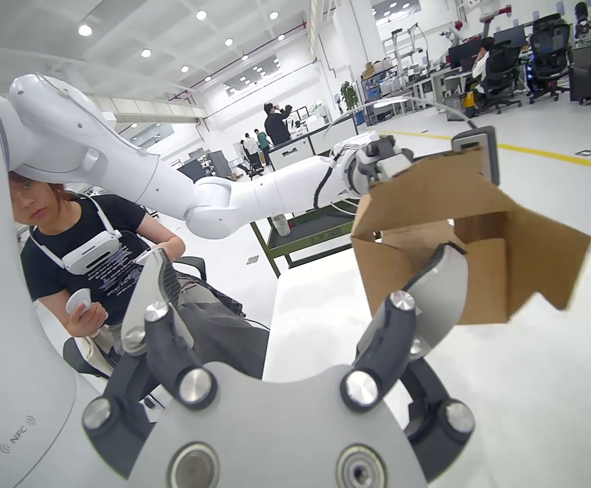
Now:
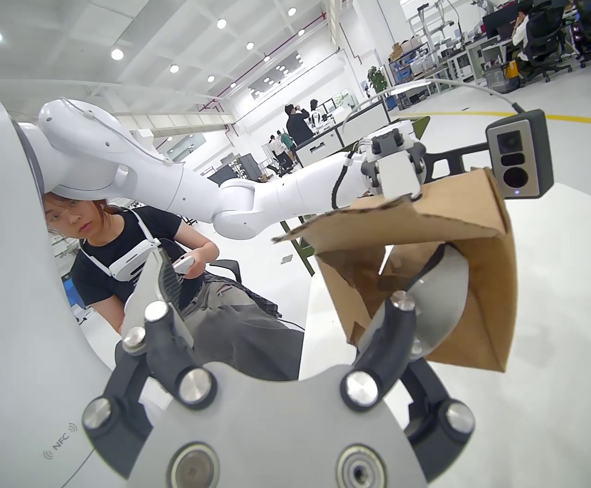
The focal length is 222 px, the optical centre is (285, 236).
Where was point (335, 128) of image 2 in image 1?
[308, 136]
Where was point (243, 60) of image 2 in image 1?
[220, 55]
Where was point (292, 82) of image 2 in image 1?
[268, 85]
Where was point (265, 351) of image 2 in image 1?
[230, 349]
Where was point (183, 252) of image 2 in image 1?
[145, 246]
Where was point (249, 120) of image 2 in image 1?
[221, 117]
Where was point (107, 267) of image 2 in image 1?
[60, 258]
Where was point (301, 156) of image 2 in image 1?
[274, 159]
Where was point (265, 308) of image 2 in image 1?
[229, 307]
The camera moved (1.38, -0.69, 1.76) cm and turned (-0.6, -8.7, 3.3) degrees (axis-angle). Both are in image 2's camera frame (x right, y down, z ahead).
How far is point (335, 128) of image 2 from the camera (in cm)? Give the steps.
Match in image 1: (308, 136)
Lens distortion: small
With the camera's turn undone = (308, 136) rotated by (0.6, 8.7, -3.3) degrees = (337, 128)
Shift in x = 337 − 335 = 2 px, too small to triangulate
Depth ≈ 164.9 cm
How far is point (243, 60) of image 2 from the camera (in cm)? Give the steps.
Match in image 1: (220, 55)
Lens distortion: too large to triangulate
Depth ≈ 556.9 cm
